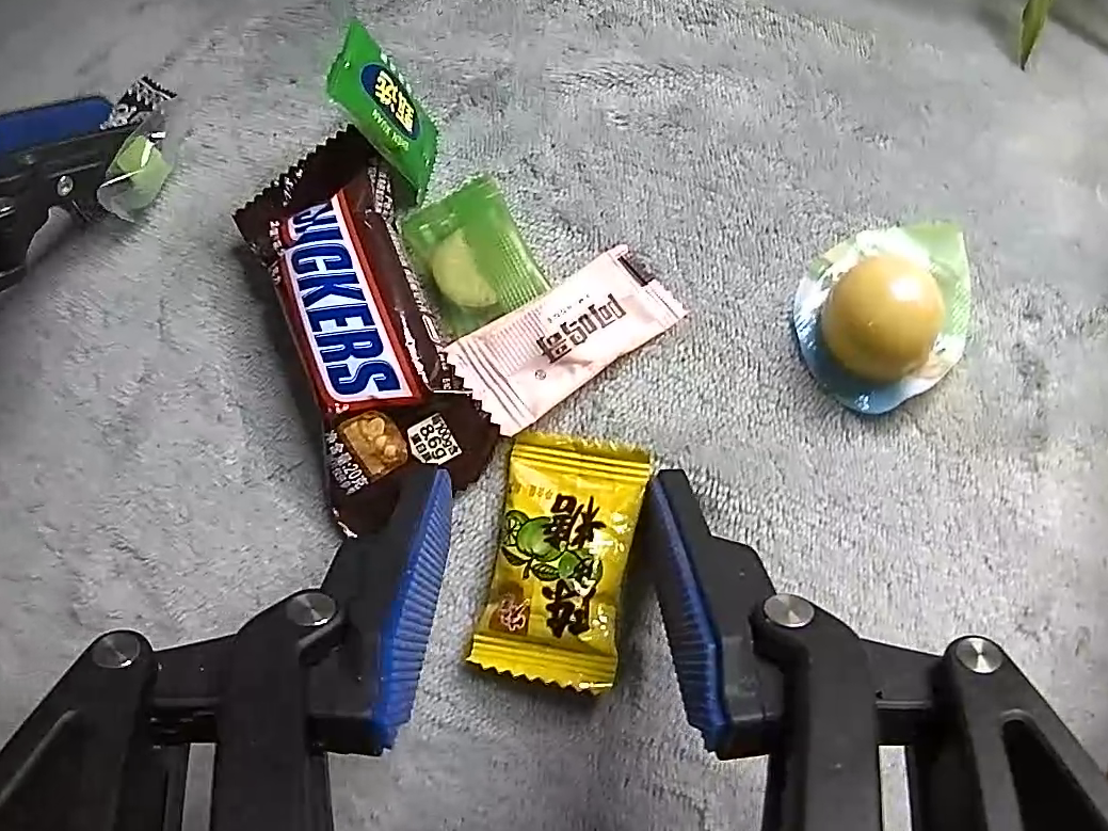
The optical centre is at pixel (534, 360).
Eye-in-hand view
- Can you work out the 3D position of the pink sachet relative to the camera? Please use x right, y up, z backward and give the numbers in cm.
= (0.6, -0.3, -13.2)
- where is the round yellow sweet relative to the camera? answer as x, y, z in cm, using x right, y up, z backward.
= (6.8, 0.3, -11.9)
